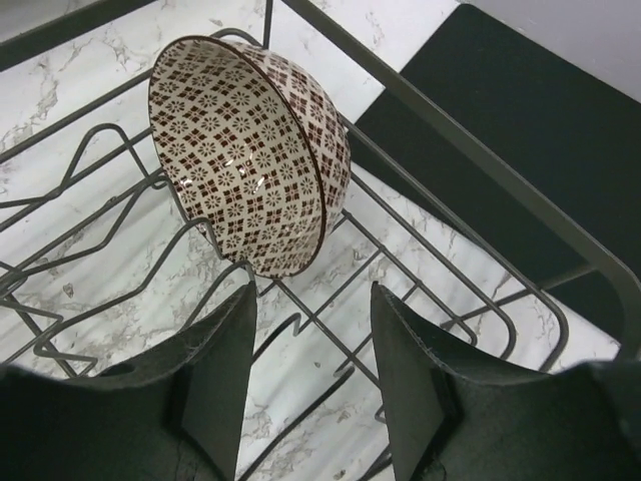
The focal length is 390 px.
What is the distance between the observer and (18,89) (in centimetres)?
27.7

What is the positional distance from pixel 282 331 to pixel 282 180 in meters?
0.090

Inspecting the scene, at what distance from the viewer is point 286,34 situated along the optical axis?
1.065 feet

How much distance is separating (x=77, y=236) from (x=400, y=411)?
9.05 inches

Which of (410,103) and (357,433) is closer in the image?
(410,103)

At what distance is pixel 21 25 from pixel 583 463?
40.6 centimetres

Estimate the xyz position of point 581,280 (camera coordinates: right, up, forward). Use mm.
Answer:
(184, -27, 272)

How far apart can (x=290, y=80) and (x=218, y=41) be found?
0.107ft

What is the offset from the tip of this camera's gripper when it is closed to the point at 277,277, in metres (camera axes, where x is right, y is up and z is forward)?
(-0.019, 0.003, 0.048)

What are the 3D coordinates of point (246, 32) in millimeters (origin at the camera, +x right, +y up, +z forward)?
(-53, 155, 289)

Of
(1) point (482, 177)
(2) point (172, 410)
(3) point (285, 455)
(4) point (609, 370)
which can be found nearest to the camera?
(4) point (609, 370)

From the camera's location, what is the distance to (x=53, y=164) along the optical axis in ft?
0.851

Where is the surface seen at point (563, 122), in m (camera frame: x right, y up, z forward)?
(0.204, 0.099, 0.323)

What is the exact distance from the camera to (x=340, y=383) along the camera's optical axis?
0.231m

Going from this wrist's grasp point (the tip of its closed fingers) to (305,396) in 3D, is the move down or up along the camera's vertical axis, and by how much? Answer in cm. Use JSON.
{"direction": "down", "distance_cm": 6.9}

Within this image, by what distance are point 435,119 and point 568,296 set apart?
0.587 feet

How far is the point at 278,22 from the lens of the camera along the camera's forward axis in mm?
329

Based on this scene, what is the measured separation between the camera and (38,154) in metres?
0.261

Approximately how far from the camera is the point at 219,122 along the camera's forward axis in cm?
21.9

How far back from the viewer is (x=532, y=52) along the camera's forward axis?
34.9 cm

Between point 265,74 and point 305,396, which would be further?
point 305,396

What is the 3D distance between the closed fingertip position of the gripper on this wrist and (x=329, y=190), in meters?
0.041

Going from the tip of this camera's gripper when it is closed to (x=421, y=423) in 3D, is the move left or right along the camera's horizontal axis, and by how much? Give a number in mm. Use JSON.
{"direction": "right", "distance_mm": 22}

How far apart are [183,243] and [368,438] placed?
0.162 metres

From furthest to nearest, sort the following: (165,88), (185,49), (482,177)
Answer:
(482,177), (165,88), (185,49)

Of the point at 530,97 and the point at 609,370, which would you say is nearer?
the point at 609,370

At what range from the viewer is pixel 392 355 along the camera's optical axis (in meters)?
0.107
